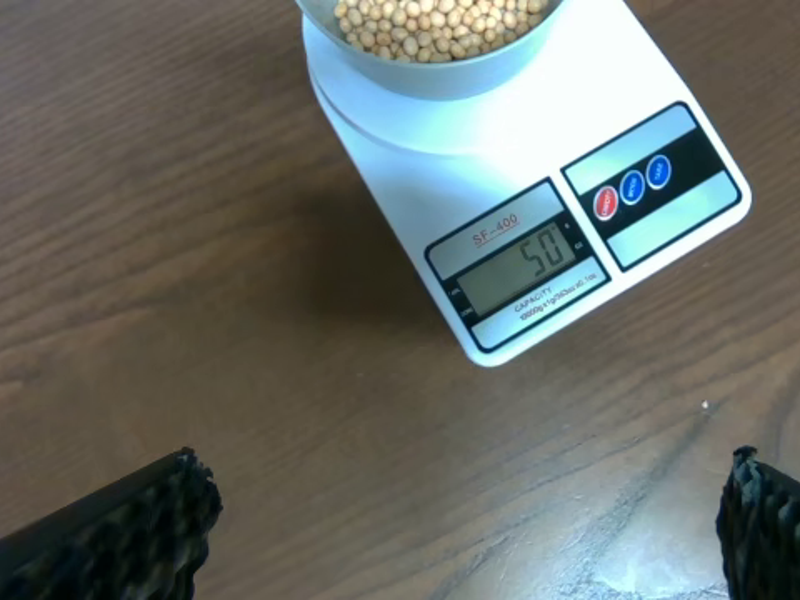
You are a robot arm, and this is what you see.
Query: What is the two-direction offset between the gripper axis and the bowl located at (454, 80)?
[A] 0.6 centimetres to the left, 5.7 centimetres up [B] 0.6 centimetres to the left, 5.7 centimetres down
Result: A
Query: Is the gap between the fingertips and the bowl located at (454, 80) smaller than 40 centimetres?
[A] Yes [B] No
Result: A
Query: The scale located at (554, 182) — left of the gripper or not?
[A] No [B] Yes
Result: A
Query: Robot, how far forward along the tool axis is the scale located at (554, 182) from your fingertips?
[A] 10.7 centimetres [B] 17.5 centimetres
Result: B
